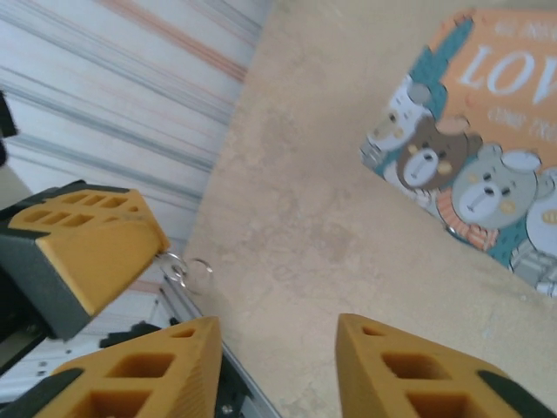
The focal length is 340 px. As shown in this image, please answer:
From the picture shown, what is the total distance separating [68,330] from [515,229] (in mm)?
217

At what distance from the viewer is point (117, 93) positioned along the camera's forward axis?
0.648 metres

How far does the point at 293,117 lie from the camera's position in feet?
1.690

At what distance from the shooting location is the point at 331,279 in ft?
1.198

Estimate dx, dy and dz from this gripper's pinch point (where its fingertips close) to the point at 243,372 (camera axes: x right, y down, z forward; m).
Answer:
(-0.049, 0.180, 0.351)

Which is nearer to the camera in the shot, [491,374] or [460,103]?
[491,374]

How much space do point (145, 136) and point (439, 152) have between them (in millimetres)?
614

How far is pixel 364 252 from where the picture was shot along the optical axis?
0.339 m

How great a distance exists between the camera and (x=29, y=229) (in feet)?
0.435

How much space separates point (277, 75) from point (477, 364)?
0.596 metres

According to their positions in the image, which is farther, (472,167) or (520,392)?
(472,167)

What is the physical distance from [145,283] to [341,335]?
0.737 meters

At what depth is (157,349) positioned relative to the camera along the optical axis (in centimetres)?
7.2

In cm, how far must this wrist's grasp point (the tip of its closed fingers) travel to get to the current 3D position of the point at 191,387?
3.3

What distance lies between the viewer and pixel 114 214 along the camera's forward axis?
13.9 centimetres

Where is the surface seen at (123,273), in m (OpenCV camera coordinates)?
(-0.062, 0.026, 0.133)

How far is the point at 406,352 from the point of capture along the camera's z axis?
7.2 cm

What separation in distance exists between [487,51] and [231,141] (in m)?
0.520

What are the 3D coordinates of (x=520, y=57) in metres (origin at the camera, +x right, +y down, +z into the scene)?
(0.139, -0.087, 0.194)

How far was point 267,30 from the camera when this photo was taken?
690 millimetres

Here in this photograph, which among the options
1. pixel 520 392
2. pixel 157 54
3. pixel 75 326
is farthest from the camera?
pixel 157 54

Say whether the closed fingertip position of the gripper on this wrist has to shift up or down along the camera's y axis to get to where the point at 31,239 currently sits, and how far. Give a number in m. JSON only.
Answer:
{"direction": "up", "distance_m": 0.024}

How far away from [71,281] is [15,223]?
0.128 feet

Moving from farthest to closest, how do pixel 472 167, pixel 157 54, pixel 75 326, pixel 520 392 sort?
pixel 157 54, pixel 472 167, pixel 75 326, pixel 520 392

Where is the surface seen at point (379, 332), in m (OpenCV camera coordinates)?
(0.024, 0.030, 0.081)

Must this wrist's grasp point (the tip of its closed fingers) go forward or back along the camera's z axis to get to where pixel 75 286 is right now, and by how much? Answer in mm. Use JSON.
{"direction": "forward", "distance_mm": 35}

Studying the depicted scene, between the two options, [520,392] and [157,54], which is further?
[157,54]
